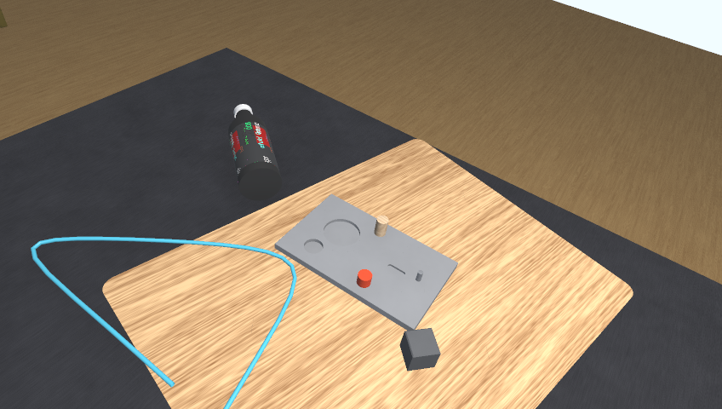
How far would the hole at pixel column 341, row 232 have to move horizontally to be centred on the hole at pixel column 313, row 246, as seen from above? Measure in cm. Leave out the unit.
4.7
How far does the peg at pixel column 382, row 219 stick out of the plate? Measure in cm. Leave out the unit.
2.6
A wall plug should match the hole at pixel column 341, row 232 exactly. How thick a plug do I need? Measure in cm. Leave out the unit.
5.1
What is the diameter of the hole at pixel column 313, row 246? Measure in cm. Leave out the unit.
2.6
